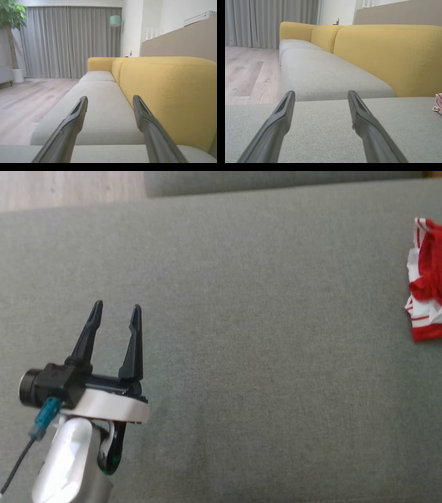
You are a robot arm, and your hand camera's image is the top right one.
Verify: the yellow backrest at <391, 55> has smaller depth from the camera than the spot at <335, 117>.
nope
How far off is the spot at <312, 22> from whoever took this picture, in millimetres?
approximately 3375 mm
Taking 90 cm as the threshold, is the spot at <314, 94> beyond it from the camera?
nope
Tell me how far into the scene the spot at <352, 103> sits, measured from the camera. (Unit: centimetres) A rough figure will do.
approximately 10 cm
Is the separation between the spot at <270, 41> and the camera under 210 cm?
nope
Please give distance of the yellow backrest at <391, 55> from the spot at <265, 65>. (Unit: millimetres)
approximately 1686 mm
